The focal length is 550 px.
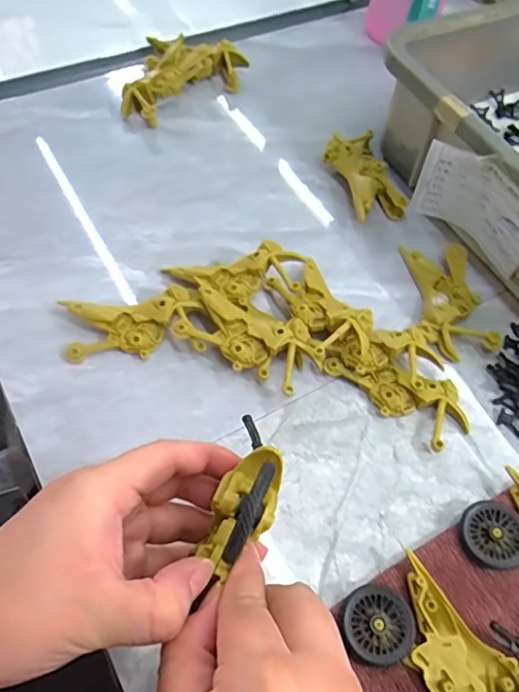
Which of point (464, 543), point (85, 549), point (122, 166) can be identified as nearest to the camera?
point (85, 549)

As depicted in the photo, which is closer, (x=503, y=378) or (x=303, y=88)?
(x=503, y=378)

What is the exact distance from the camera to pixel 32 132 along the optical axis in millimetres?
493

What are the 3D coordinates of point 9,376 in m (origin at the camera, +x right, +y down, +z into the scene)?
(-0.166, 0.020, 0.363)

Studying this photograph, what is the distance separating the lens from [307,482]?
1.096 feet

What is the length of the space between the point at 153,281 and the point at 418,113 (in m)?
0.26

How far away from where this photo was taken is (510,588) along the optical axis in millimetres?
303

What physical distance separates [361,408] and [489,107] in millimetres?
365

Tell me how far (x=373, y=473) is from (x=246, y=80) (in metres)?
0.42

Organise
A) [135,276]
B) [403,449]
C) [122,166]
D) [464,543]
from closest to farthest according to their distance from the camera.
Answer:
[464,543] → [403,449] → [135,276] → [122,166]

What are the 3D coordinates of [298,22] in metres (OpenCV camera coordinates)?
(0.044, -0.362, 0.612)

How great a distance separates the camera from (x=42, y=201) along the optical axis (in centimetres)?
44.6

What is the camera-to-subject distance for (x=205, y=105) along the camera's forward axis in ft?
1.74

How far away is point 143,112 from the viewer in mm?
493

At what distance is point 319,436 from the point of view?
352 millimetres

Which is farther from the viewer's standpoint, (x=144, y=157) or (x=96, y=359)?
(x=144, y=157)

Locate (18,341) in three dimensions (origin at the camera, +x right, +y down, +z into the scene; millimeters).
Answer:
(-166, -3, 377)

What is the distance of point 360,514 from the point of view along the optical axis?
326 millimetres

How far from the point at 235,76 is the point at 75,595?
1.638 ft

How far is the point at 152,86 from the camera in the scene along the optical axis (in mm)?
506

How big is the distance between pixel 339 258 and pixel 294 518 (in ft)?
0.69

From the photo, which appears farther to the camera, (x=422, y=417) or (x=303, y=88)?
(x=303, y=88)

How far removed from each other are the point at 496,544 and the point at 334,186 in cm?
31.4
